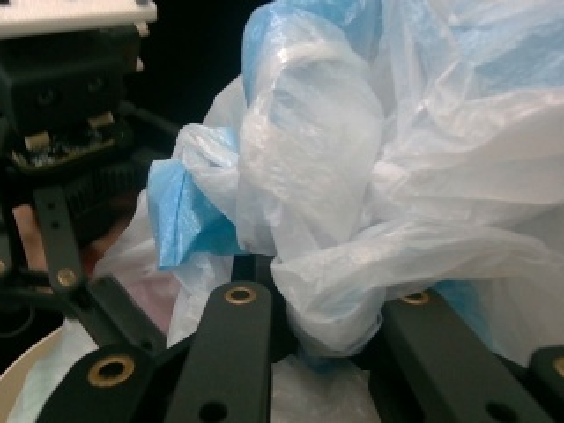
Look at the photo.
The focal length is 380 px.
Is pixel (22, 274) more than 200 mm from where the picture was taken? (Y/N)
N.
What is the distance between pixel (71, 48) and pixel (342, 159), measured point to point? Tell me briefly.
116 mm
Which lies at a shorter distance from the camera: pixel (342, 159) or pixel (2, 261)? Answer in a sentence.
That would be pixel (342, 159).
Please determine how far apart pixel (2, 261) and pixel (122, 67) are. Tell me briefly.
About 81 mm, straight-line.
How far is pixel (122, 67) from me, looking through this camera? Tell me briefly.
Close to 143 mm.
